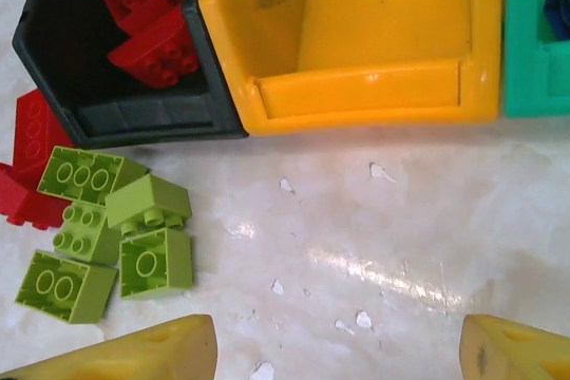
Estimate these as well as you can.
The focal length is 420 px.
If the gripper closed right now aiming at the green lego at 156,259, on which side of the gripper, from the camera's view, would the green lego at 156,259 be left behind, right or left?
left
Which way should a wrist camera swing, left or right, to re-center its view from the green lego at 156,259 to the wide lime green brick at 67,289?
left
